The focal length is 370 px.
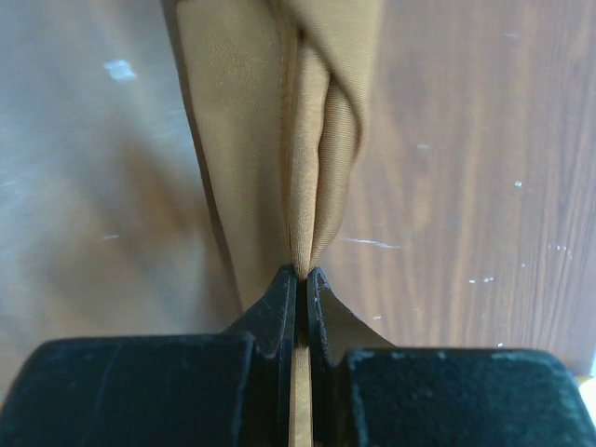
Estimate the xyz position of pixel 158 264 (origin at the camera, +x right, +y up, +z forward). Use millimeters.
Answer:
(-68, -16, 170)

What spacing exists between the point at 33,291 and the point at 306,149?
12.7cm

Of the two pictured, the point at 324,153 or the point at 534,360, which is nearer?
the point at 534,360

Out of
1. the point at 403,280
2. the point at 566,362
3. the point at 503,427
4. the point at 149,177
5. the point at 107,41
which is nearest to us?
the point at 503,427

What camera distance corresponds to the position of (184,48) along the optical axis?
13.8 centimetres

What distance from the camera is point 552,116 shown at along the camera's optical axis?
282 millimetres

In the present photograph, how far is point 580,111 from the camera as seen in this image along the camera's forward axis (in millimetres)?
299

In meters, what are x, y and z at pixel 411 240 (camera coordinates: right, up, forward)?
(0.071, -0.008, 0.248)

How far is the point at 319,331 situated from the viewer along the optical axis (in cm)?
8.1

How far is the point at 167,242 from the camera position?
0.169 meters

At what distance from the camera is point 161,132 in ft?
0.502

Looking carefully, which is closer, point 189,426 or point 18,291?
point 189,426

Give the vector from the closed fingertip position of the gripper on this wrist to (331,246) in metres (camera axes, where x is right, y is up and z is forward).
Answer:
(0.016, 0.008, 0.066)

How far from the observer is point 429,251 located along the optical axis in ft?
0.855

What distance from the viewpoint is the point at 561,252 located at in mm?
360

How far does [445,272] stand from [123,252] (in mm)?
222

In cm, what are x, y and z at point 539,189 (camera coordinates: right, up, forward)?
(19.7, 3.4, 30.5)

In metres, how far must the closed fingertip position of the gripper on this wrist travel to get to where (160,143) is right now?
0.081

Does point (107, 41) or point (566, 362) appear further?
point (566, 362)

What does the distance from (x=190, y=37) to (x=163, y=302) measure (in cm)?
11.7

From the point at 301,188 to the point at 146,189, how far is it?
7.7 centimetres

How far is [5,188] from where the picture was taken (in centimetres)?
13.3

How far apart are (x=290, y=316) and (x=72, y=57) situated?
12.2cm

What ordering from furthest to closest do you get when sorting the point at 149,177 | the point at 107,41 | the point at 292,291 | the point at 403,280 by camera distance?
the point at 403,280, the point at 149,177, the point at 107,41, the point at 292,291

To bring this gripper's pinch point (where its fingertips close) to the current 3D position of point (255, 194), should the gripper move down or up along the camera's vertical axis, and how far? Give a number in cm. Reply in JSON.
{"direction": "up", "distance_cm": 3.2}

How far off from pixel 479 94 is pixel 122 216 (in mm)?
223

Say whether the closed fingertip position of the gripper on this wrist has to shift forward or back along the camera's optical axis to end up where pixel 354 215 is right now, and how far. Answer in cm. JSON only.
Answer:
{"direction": "forward", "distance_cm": 6.8}
